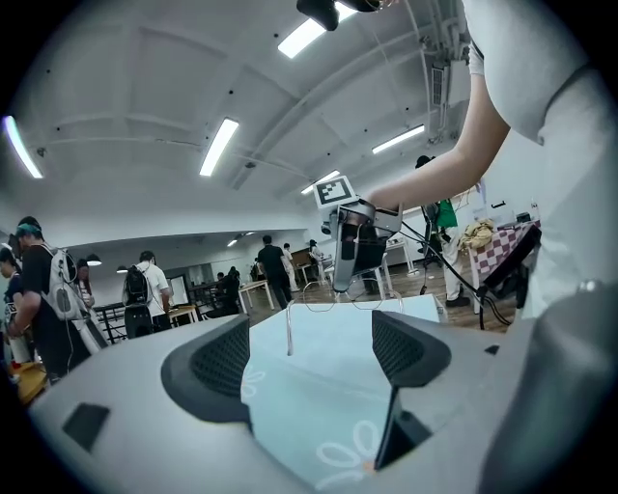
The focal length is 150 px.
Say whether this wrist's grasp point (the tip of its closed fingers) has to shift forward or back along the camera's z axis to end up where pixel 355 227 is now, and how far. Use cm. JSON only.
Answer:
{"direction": "forward", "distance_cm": 11.7}

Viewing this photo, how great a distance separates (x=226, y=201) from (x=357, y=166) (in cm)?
388.5

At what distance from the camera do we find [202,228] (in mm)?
2893

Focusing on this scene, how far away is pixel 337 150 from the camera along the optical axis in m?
3.309

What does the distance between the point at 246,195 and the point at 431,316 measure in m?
4.454

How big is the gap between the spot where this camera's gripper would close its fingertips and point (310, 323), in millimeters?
565

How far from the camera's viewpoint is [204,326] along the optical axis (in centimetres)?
5.5

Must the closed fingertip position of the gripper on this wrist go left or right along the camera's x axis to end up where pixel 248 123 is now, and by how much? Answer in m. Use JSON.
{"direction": "left", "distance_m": 1.135}

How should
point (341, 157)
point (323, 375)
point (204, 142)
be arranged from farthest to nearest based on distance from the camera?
point (341, 157) > point (204, 142) > point (323, 375)

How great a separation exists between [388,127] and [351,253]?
4.069 m

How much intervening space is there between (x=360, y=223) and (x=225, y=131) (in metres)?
2.211

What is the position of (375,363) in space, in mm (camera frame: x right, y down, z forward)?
(153, 286, 275)

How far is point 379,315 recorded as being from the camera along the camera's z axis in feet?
0.247

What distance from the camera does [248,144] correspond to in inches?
98.68

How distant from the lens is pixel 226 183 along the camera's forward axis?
11.025 feet

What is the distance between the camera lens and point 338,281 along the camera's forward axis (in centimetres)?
21.0

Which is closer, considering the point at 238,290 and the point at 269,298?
the point at 238,290

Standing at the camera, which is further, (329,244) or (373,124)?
(329,244)

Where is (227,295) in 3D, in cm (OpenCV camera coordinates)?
(-166.4, 102.8, 258.0)

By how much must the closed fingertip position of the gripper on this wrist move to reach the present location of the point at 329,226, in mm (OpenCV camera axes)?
(27, -87, 162)

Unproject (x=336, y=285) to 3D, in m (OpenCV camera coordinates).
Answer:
(0.038, 0.061, 0.211)

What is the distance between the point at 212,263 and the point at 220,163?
3.225 meters

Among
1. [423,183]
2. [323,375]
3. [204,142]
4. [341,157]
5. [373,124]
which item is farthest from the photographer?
[341,157]

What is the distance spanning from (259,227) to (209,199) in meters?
1.547

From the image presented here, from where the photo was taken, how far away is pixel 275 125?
7.215ft

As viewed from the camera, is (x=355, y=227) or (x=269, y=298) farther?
(x=269, y=298)

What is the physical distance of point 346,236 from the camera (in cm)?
21.9
